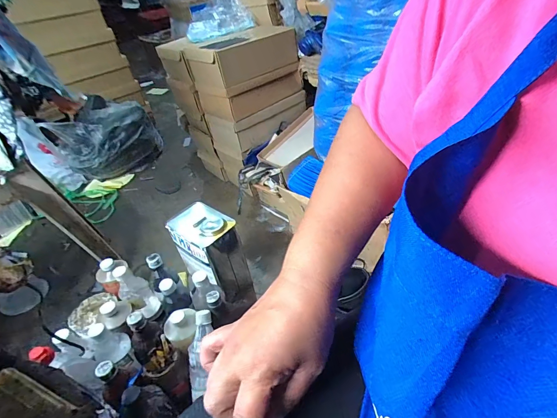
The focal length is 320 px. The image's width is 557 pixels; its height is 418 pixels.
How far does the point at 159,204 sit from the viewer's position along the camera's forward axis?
1.25 meters

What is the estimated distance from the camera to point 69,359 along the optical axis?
66.3 centimetres

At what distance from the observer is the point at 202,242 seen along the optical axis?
75.6 centimetres

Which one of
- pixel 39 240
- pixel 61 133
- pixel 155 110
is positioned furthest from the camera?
pixel 155 110

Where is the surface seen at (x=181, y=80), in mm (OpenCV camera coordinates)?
(-307, -411, 1067)

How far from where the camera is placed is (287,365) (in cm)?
23.0

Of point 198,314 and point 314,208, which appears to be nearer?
point 314,208

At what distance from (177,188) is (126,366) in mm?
752

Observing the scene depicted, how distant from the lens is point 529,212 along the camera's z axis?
13.3cm

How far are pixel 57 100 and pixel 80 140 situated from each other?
59.9 cm

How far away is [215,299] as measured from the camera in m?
0.68

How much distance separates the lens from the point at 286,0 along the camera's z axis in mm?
1084

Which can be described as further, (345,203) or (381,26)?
(381,26)

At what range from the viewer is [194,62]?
0.98 metres

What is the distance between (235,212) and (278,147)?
0.29 metres

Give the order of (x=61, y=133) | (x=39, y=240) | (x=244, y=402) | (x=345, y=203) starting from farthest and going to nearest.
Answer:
(x=61, y=133) > (x=39, y=240) > (x=345, y=203) > (x=244, y=402)

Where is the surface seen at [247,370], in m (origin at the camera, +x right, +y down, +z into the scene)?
(-0.021, 0.113, 0.231)

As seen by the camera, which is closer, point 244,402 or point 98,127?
point 244,402

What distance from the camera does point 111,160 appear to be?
1391 millimetres

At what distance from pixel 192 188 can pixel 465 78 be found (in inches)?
47.69

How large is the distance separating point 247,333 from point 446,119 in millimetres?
202

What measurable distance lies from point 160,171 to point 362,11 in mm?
1070

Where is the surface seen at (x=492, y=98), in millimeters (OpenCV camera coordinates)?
(106, -55, 150)
